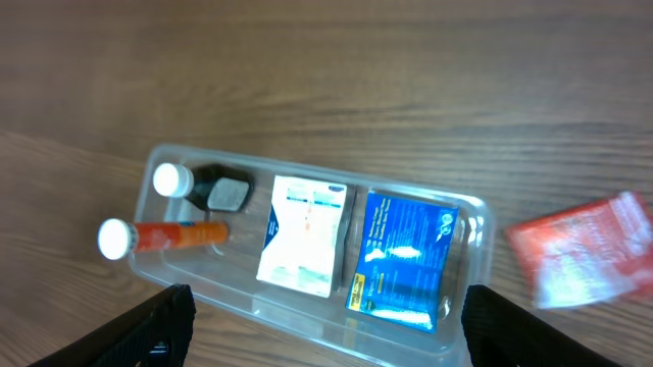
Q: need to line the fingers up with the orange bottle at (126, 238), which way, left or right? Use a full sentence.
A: The side of the gripper that the orange bottle at (126, 238) is on is the left.
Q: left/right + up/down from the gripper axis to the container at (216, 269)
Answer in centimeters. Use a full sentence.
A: The in-plane displacement from the gripper axis to the container at (216, 269) amounts to 13.2 centimeters left and 19.5 centimeters down.
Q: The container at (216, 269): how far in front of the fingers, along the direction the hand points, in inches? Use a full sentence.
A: The forward offset of the container at (216, 269) from the gripper's fingertips along the gripper's pointing direction is 9.9 inches.
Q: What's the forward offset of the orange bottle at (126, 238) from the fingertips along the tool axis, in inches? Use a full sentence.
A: Along the tool axis, the orange bottle at (126, 238) sits beyond the tool tip by 6.2 inches.
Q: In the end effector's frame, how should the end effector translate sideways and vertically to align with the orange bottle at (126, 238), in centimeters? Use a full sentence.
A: Aligning the claw with the orange bottle at (126, 238) in the end effector's frame takes 16.7 centimeters left and 8.6 centimeters down.
